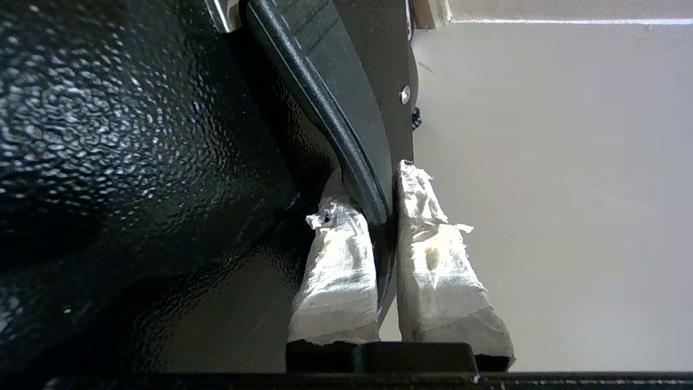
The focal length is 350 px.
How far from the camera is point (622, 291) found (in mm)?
319

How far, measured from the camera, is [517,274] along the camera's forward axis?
13.34 inches

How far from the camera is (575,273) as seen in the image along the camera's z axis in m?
0.329

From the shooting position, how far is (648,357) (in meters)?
0.298

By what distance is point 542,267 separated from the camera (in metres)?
0.336

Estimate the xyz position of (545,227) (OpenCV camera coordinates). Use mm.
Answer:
(200, 33, 352)

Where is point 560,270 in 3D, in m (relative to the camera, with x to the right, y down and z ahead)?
(0.203, 0.072, 0.332)

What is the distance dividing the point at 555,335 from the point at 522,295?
0.043m

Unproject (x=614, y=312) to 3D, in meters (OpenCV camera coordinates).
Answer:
(0.243, 0.107, 0.314)

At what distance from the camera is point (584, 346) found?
0.310 m

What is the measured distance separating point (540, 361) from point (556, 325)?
0.117ft

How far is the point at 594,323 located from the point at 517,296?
6.7cm

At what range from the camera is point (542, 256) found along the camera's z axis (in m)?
0.339

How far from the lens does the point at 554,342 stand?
1.038ft

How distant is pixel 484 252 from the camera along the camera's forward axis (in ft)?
1.156
